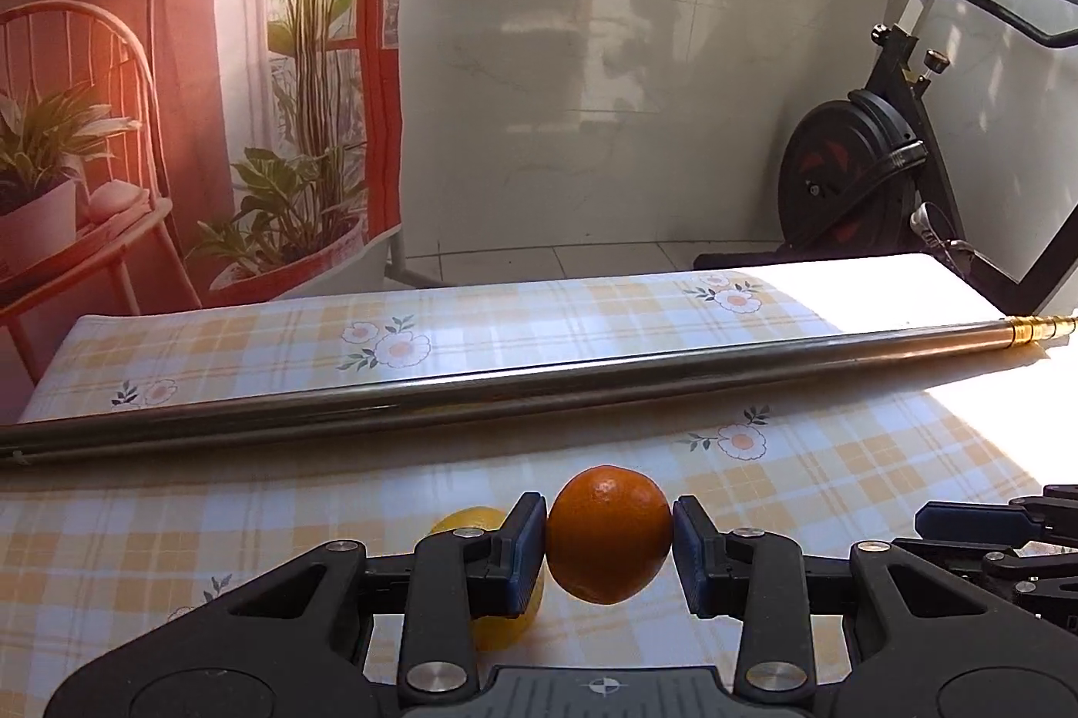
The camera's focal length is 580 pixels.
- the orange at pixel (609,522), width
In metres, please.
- roughly 0.031 m
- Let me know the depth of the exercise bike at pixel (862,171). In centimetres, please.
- Somewhere near 114.6 cm.
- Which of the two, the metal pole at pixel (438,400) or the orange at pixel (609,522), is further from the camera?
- The metal pole is the more distant one.
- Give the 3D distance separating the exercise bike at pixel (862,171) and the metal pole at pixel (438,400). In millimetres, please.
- My estimate is 1164 mm.
